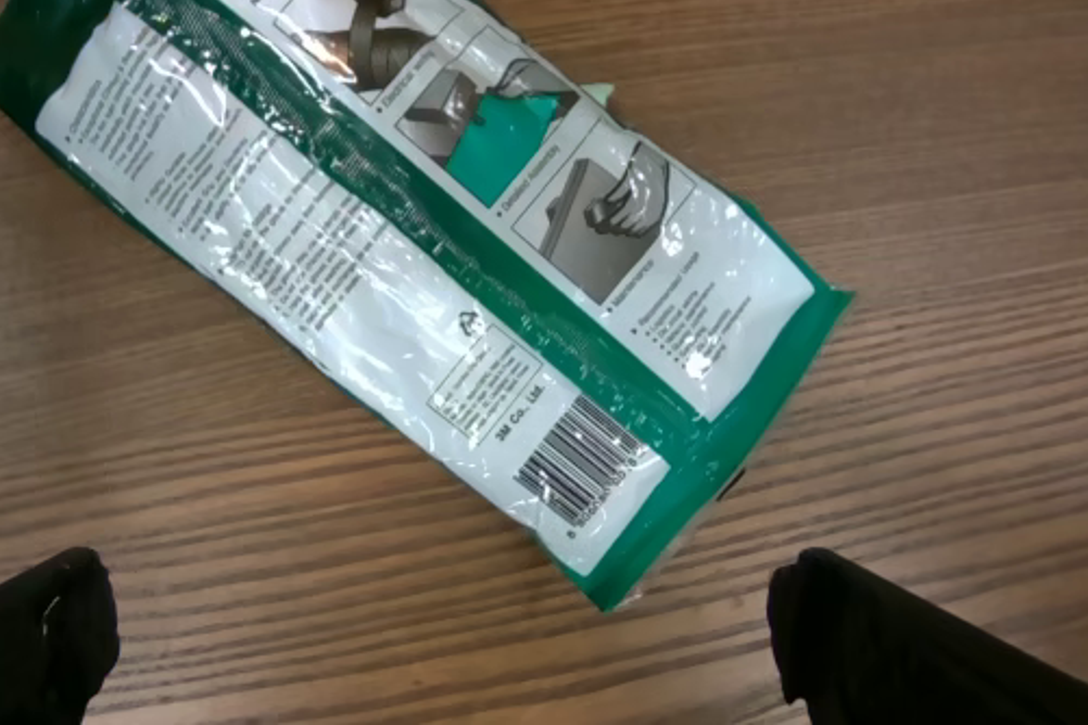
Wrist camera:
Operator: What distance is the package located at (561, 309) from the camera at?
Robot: about 0.22 m
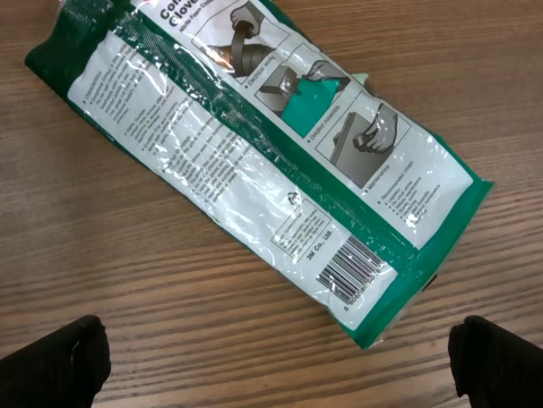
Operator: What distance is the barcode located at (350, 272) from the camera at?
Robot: about 0.23 m
